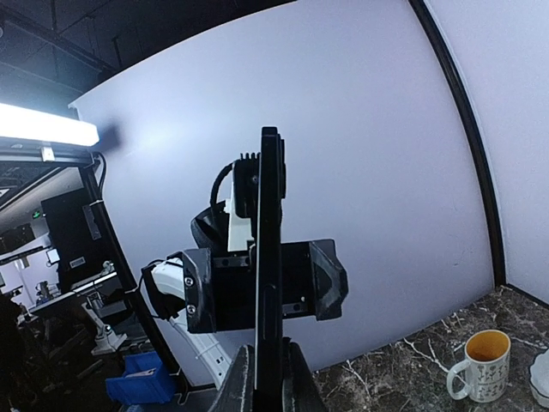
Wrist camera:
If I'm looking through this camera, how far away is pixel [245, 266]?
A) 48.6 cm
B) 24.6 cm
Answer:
B) 24.6 cm
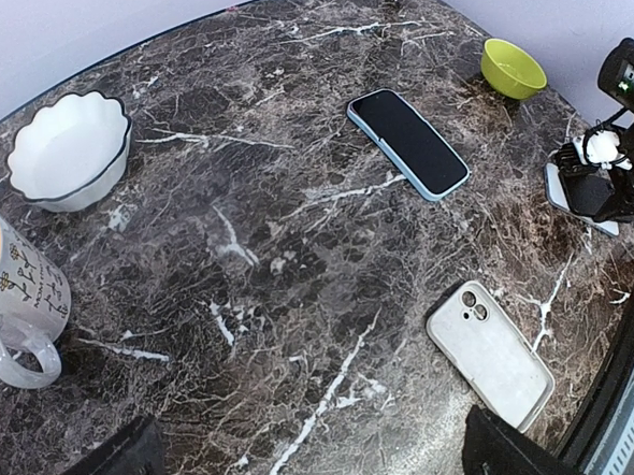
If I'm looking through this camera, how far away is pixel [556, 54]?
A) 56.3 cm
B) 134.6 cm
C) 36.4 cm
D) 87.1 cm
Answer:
A) 56.3 cm
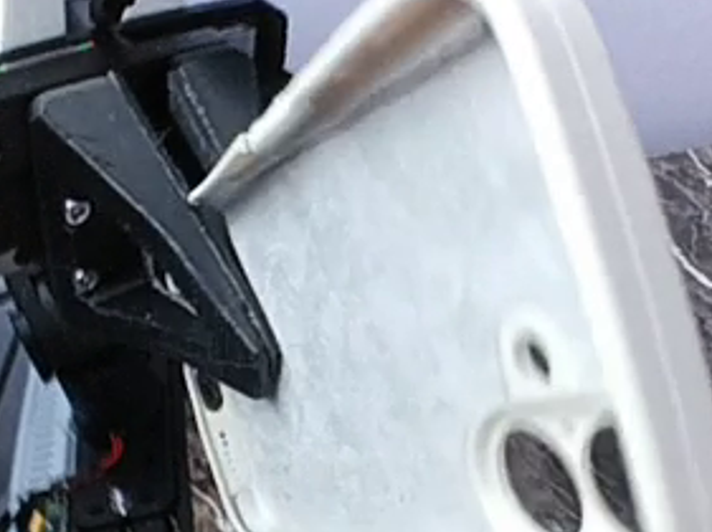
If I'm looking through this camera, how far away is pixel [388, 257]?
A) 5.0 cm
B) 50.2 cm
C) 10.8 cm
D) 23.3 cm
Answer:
C) 10.8 cm
